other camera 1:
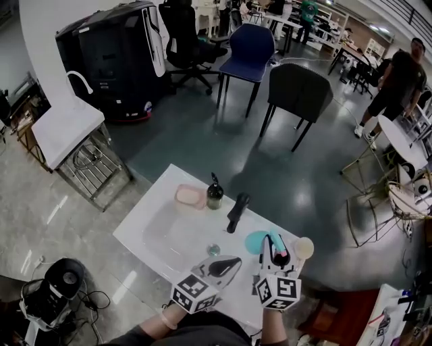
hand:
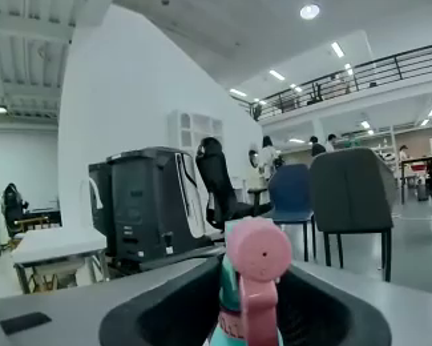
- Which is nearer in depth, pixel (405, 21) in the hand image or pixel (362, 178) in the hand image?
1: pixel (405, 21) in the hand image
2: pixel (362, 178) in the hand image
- 2
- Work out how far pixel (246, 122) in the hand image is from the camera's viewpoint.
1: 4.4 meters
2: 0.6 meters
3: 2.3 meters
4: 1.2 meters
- 1
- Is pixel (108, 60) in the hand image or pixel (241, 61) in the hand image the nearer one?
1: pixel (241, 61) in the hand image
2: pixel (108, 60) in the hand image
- 2
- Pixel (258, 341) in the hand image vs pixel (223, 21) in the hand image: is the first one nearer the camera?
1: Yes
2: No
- 1
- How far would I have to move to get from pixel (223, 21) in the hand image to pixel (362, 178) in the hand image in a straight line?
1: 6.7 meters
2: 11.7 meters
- 1
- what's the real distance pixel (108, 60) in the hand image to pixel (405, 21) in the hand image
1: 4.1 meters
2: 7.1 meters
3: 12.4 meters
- 2
